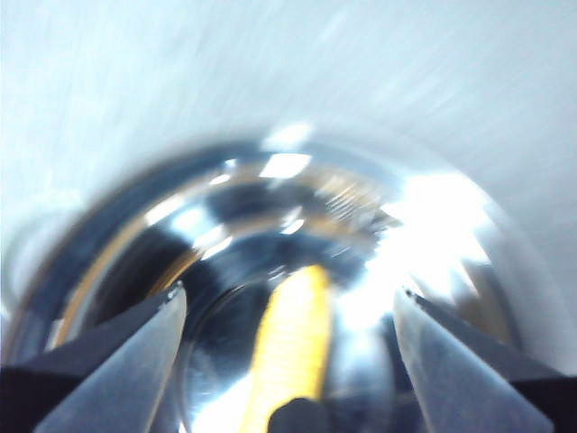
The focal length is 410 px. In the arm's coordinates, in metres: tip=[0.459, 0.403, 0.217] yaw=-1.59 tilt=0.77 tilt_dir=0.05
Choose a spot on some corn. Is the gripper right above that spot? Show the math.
Corn: at (293, 346)
Going straight down, the gripper lands at: (309, 350)
Error right in the picture ≈ -0.009 m
Error up in the picture ≈ 0.002 m
Picture right, in the arm's axes = (cos(yaw), sin(yaw)) = (cos(-1.59), sin(-1.59)) = (-0.019, -1.000)
Picture up, in the arm's axes = (-sin(yaw), cos(yaw)) = (1.000, -0.019)
Move = error right × picture right + error up × picture up = -0.009 × (-0.019, -1.000) + 0.002 × (1.000, -0.019) = (0.002, 0.009) m
New position = tip + move = (0.459, 0.403) + (0.002, 0.009) = (0.461, 0.412) m
Distance to move = √(0.002² + 0.009²) = 0.009 m
Lined up (within 0.02 m)? 0.009 < 0.02, so yes
